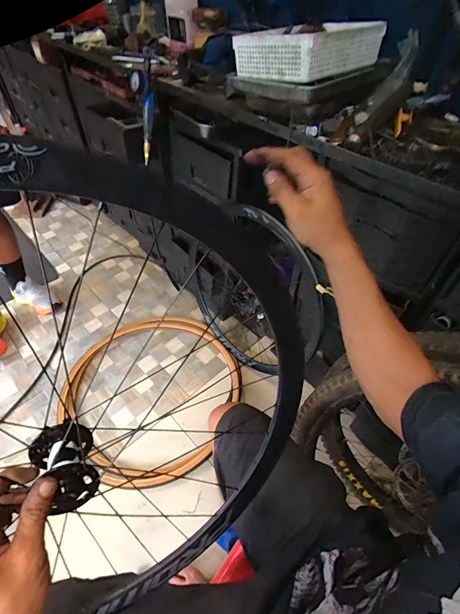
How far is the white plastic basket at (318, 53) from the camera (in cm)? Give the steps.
Edge pixels: (235, 61), (381, 46)
Physical span ≈ 38.8 cm
Span in pixels = sqrt((381 - 235)^2 + (61 - 46)^2) = 147 px
Focal length ≈ 320 px
Depth = focal length * physical span / span in pixels = 320 * 38.8 / 147 = 84.5 cm
